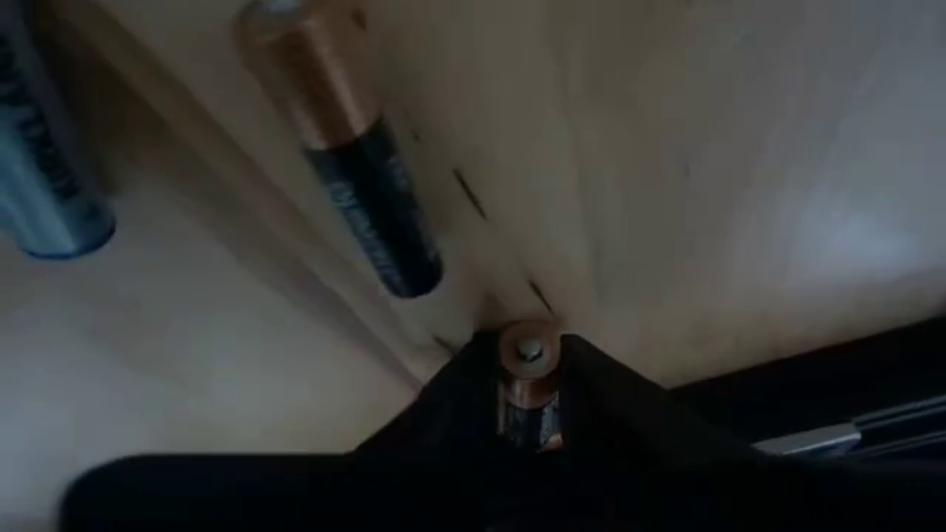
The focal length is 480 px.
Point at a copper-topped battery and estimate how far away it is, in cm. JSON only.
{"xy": [300, 36], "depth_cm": 4.9}
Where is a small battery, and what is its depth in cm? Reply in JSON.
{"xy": [56, 219], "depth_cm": 5.9}
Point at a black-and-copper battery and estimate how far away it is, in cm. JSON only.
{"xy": [529, 346], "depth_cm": 9.5}
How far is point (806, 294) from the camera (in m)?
0.11
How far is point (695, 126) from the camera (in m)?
0.07
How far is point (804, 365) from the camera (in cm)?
13.6
